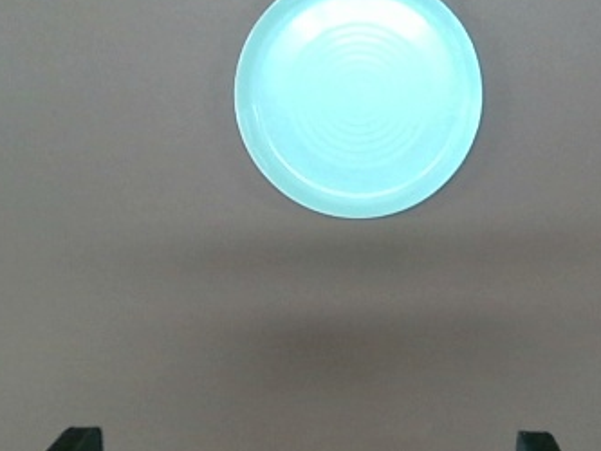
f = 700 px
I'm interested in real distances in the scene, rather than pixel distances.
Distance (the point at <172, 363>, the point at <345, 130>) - 23.5 cm
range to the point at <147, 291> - 57.5 cm
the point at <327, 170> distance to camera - 53.9 cm
